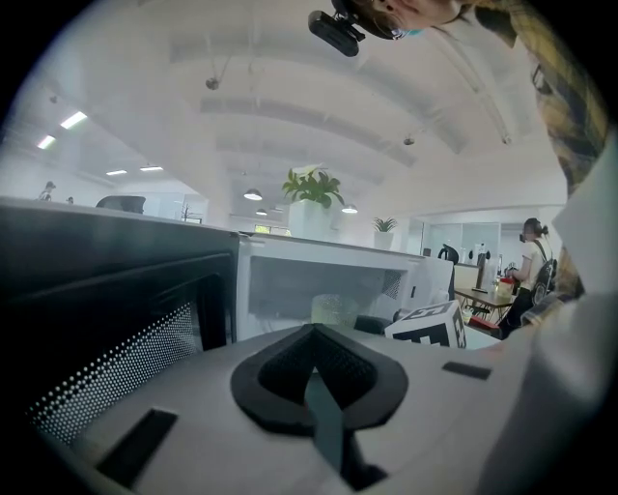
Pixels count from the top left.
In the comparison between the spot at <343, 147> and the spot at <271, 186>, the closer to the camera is the spot at <343, 147>.
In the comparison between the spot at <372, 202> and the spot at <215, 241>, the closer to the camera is the spot at <215, 241>.
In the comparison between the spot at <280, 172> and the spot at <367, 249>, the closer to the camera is the spot at <367, 249>.
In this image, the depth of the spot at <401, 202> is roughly 3.94 m.
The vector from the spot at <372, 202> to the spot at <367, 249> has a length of 5.39 m.
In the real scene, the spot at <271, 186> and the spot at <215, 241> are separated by 5.52 m, point to point.
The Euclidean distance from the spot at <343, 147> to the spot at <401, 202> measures 2.36 m.
